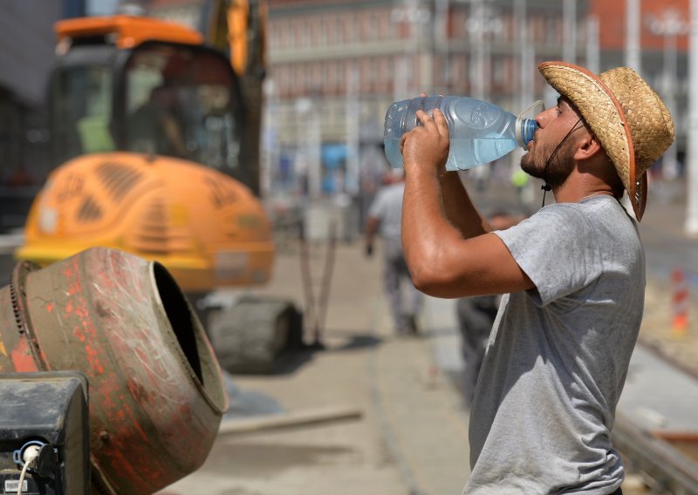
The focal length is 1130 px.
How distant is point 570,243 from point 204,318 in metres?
8.24

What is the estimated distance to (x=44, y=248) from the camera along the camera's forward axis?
917 centimetres

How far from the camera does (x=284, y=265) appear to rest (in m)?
24.8

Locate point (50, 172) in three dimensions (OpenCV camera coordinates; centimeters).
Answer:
(-303, -77, 1151)

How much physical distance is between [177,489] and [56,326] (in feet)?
11.7

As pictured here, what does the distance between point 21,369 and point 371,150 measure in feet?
233

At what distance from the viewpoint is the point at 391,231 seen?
12656 mm

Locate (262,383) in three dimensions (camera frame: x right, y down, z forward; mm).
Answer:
(-769, 1209, 10047)

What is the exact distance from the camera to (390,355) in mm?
11727

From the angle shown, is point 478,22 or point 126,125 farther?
point 478,22

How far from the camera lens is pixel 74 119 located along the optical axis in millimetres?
11516

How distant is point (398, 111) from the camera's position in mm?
3082

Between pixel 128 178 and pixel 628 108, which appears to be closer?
pixel 628 108

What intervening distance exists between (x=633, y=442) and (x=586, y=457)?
14.7 ft

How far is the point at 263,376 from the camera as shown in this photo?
34.0 feet

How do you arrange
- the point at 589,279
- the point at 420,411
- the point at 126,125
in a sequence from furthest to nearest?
the point at 126,125, the point at 420,411, the point at 589,279

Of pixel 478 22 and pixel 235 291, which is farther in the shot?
pixel 478 22

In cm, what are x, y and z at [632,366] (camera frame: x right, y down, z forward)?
(256, 107, 1024)

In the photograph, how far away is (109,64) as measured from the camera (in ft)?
36.8

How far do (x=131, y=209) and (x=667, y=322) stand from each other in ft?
26.2

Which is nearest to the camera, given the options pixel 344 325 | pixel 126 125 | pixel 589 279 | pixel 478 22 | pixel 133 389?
pixel 589 279

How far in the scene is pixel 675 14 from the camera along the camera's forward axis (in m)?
67.1

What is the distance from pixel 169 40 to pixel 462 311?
4691 mm
